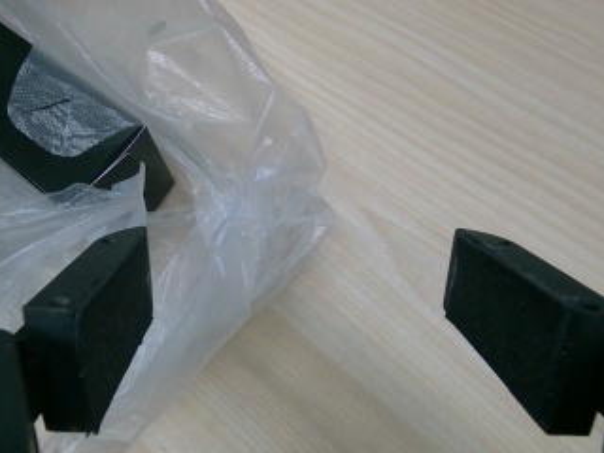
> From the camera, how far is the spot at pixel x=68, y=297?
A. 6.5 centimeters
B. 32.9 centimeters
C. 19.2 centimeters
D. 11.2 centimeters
A.
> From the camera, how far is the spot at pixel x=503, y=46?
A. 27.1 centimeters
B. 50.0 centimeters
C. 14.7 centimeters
A.
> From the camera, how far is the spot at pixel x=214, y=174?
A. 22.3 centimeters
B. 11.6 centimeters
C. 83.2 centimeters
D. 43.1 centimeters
A.
